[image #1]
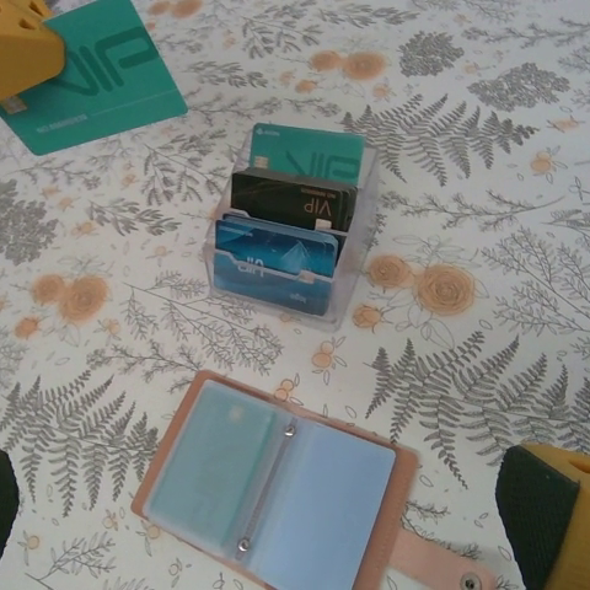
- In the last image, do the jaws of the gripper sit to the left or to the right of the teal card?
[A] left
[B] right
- B
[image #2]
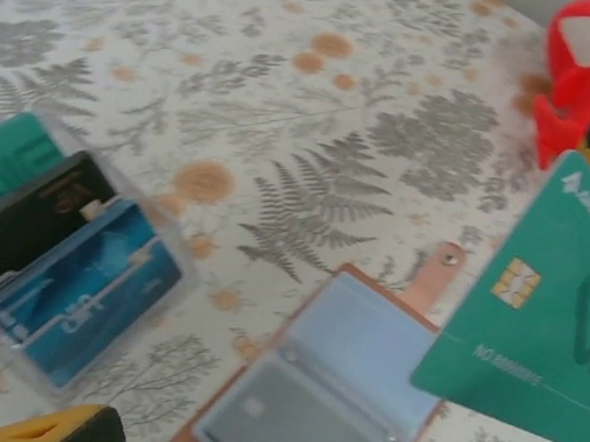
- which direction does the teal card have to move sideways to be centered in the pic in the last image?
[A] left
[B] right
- A
